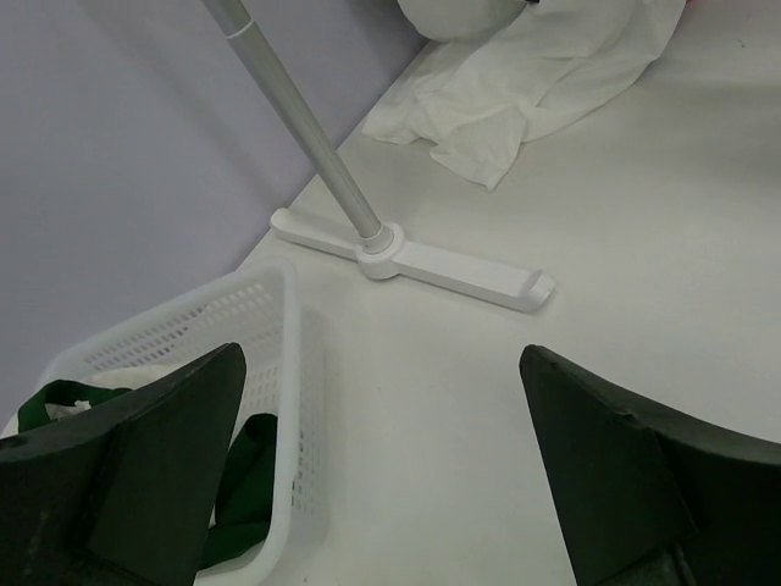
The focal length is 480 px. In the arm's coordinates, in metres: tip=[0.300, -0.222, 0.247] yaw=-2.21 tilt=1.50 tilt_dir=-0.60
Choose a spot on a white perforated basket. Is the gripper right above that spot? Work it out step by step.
White perforated basket: pixel (250, 308)
Where the gripper would land: (548, 509)
Error right in the image ≈ -0.236 m
Error up in the image ≈ 0.190 m
Image right, in the arm's axes = (cos(yaw), sin(yaw)) = (cos(-2.21), sin(-2.21)) = (-0.597, -0.803)
Image up, in the arm's axes = (-sin(yaw), cos(yaw)) = (0.803, -0.597)
Move = error right · image right + error up · image up = -0.236 · (-0.597, -0.803) + 0.190 · (0.803, -0.597) = (0.293, 0.076) m
New position = tip + move = (0.300, -0.222) + (0.293, 0.076) = (0.593, -0.146) m
Length of the move = √(0.293² + 0.076²) = 0.303 m
Lined up (within 0.02 m)? 0.303 ≥ 0.02, so no
